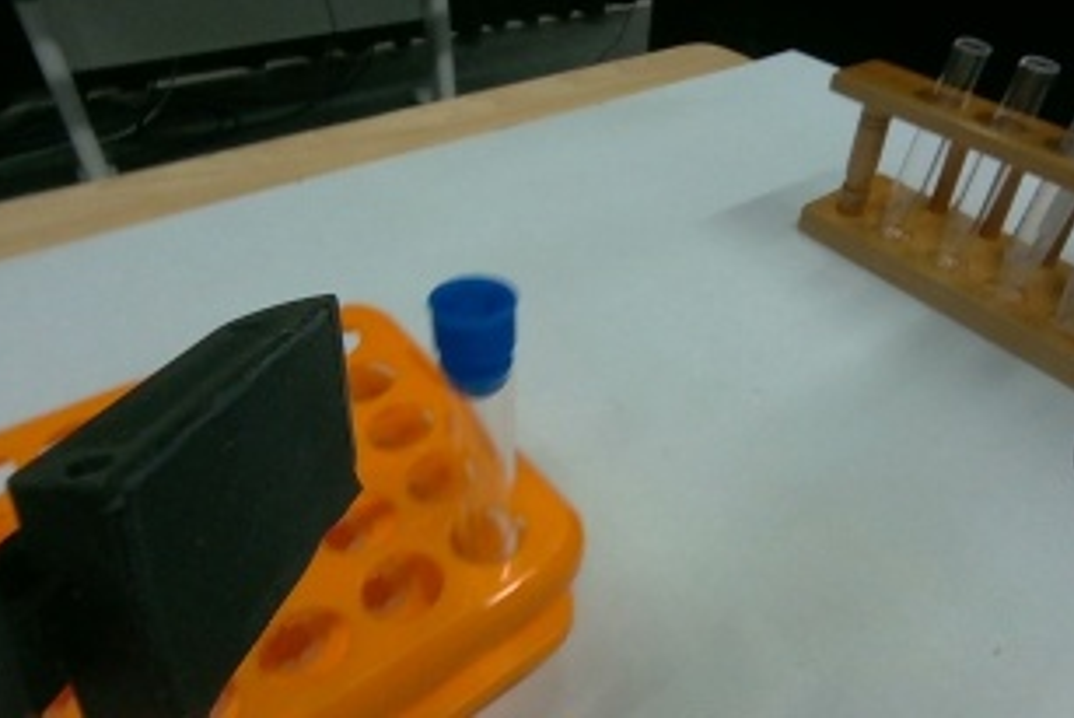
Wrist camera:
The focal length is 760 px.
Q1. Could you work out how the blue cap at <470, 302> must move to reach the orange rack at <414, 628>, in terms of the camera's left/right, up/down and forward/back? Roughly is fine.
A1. 2 cm left / 7 cm down / 2 cm forward

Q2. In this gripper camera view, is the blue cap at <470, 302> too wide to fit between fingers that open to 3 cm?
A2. no

